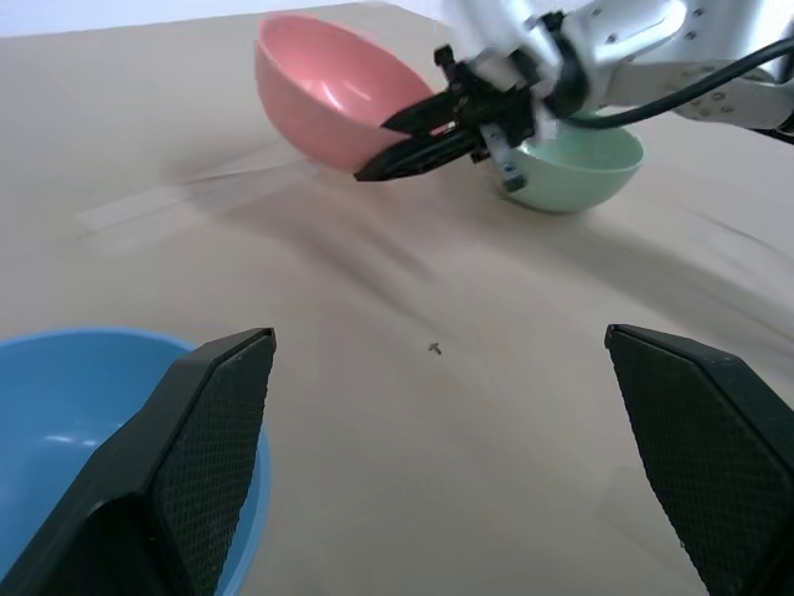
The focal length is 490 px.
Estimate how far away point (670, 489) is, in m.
0.080
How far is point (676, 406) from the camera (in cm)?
7.8
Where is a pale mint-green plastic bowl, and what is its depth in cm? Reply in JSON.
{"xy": [577, 170], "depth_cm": 35.5}
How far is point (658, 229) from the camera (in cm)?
38.4
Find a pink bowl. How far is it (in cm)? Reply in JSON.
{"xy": [329, 86], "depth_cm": 36.5}
